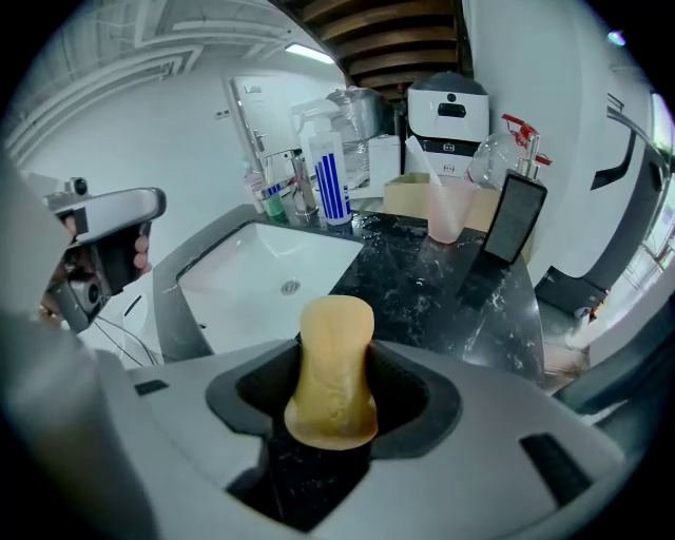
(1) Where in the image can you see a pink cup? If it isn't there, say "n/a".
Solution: x=448, y=216
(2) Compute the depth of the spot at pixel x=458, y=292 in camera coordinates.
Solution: Approximately 17.9 cm
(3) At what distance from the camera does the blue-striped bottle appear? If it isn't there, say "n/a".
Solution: Approximately 28.4 cm
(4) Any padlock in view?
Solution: No
